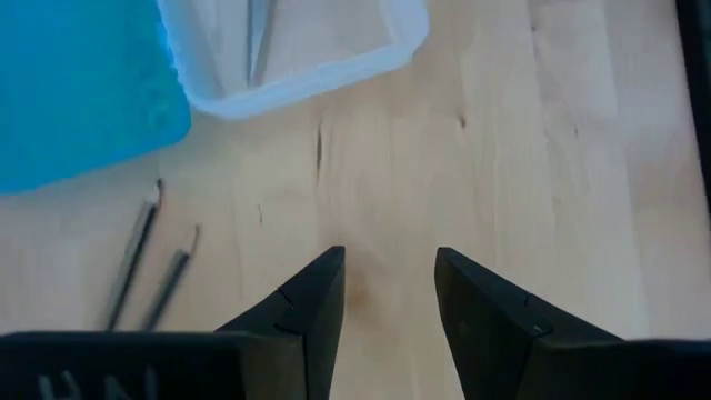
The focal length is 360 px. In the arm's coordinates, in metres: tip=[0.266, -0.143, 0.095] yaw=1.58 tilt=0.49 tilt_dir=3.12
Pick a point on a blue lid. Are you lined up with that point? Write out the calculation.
Blue lid: at (94, 109)
Where the gripper would land: (374, 261)
Error right in the picture ~ -0.163 m
Error up in the picture ~ 0.089 m
Picture right, in the arm's axes = (cos(yaw), sin(yaw)) = (cos(1.58), sin(1.58)) = (-0.009, 1.000)
Picture up, in the arm's axes = (-sin(yaw), cos(yaw)) = (-1.000, -0.009)
Move = error right * picture right + error up * picture up = -0.163 * (-0.009, 1.000) + 0.089 * (-1.000, -0.009) = (-0.088, -0.164) m
New position = tip + move = (0.266, -0.143) + (-0.088, -0.164) = (0.178, -0.307) m
Distance to move = sqrt((-0.088)**2 + (-0.164)**2) = 0.186 m
Lined up (within 0.02 m)? 0.186 >= 0.02, so no
